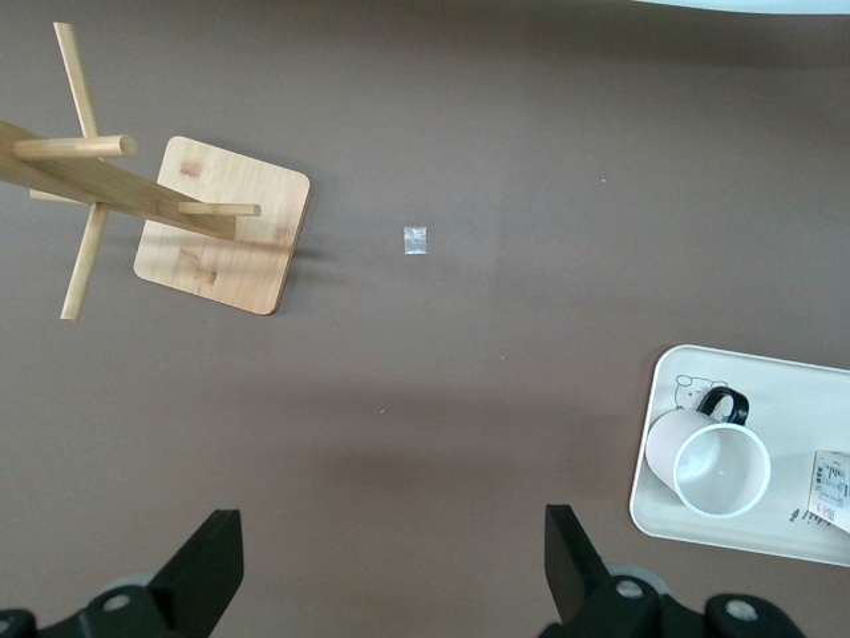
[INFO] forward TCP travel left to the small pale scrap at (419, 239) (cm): 41.4
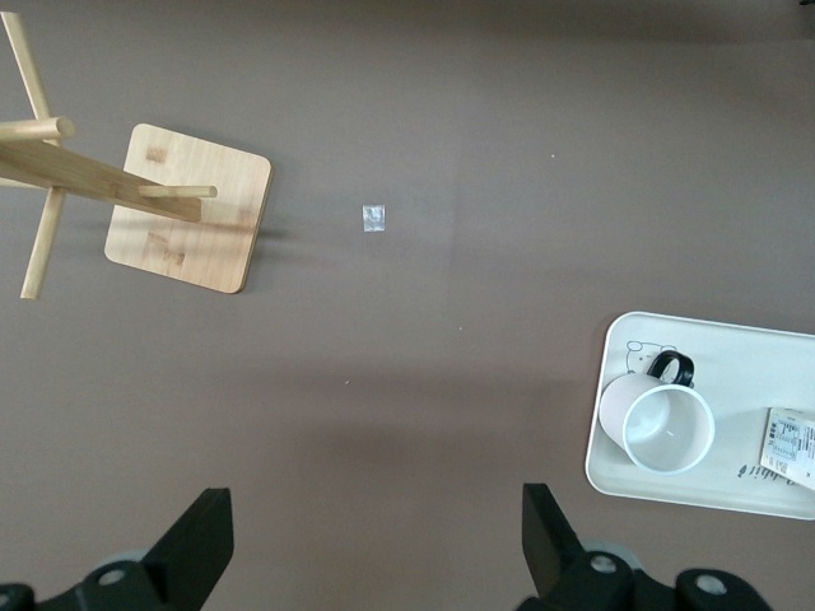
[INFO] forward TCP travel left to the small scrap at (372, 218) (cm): 41.5
